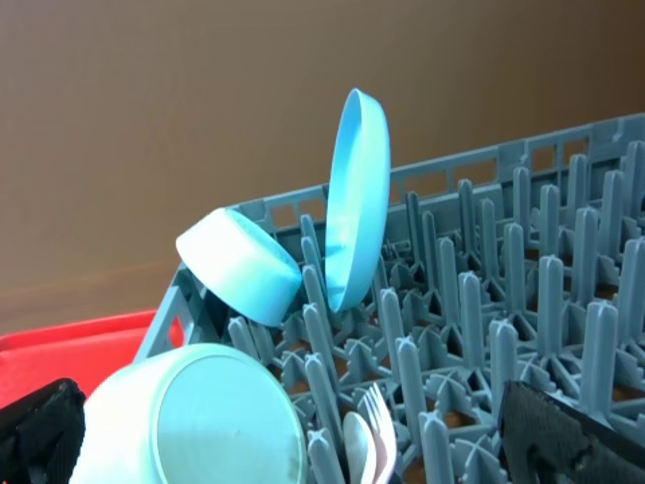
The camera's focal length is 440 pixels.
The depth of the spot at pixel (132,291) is 0.57 m.
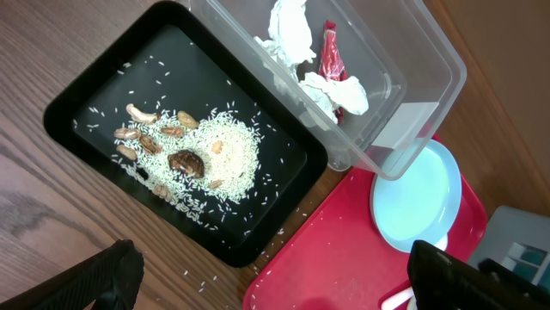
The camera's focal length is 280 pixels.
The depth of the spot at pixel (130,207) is 0.32 m.
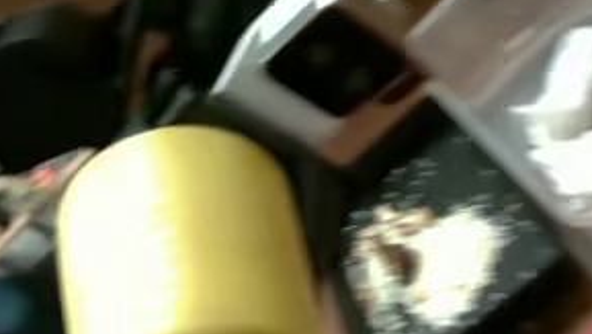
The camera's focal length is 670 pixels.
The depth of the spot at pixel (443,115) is 0.67 m.
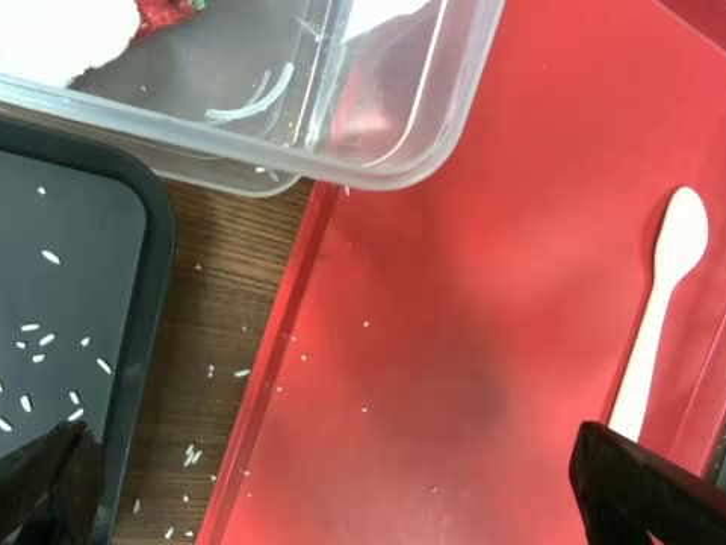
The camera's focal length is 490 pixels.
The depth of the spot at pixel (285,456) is 0.22 m.
